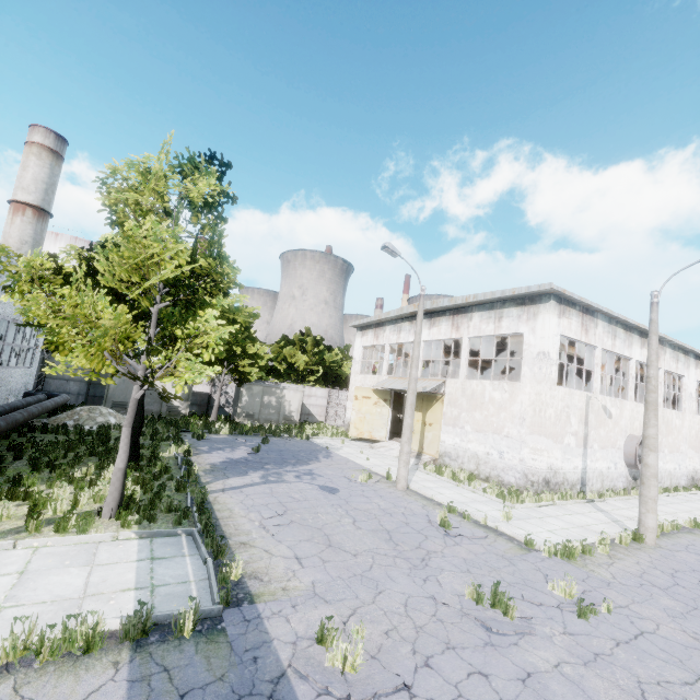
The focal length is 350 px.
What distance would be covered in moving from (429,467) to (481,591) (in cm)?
1199

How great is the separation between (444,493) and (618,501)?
10420 millimetres

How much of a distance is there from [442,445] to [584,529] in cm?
944

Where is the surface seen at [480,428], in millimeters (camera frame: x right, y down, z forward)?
(7270, 4350, 19469)

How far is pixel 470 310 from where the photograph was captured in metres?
21.5

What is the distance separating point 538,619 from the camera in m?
6.72

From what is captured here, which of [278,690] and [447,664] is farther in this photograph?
[447,664]

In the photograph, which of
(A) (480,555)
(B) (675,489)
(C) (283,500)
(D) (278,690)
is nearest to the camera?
(D) (278,690)

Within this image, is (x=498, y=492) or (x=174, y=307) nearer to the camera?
(x=174, y=307)

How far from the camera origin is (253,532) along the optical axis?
8898 mm

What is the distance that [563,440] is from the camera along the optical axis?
17359 millimetres

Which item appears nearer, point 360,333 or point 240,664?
point 240,664

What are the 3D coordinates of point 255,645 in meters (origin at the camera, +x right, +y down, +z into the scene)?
(-1.39, 4.34, 5.13)

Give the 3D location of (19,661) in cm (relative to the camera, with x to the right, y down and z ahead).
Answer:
(-413, 389, 437)

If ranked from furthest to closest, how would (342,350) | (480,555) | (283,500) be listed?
(342,350) → (283,500) → (480,555)

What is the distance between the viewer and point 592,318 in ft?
62.7

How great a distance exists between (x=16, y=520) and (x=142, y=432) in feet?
37.3

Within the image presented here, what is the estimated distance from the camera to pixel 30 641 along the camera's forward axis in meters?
4.50

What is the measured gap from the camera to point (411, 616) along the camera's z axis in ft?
20.7

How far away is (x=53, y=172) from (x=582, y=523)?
3425 inches

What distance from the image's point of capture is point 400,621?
6113 mm

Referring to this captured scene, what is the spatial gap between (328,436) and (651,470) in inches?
770

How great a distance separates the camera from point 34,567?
6301mm
